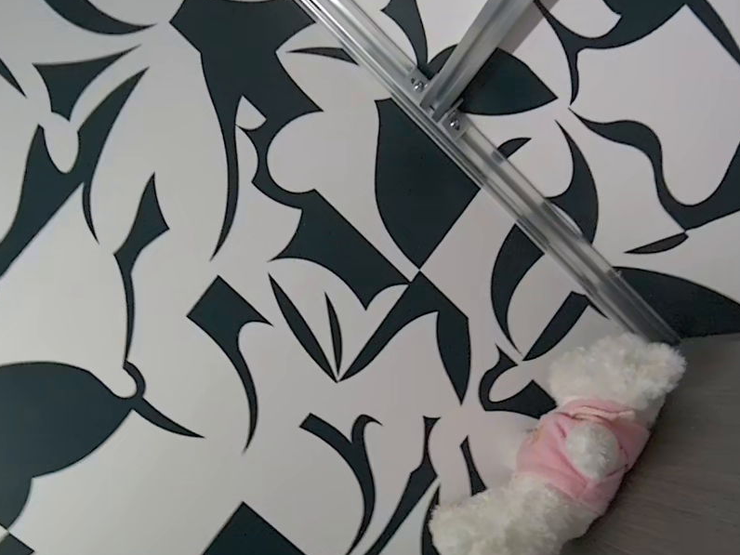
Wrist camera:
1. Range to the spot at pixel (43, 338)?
About 65.0cm
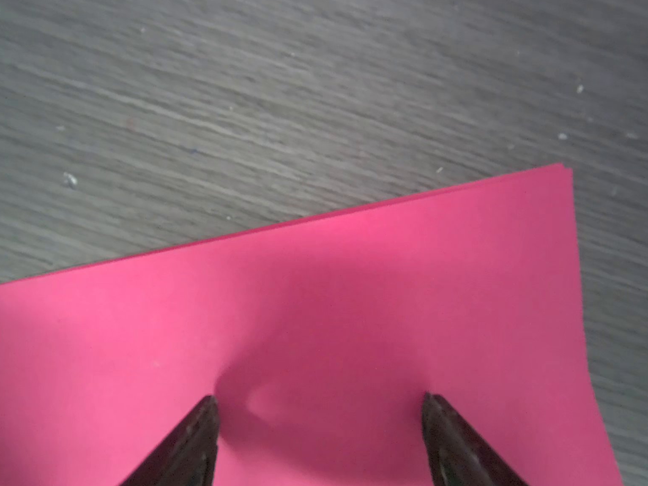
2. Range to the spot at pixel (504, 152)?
About 8.7cm
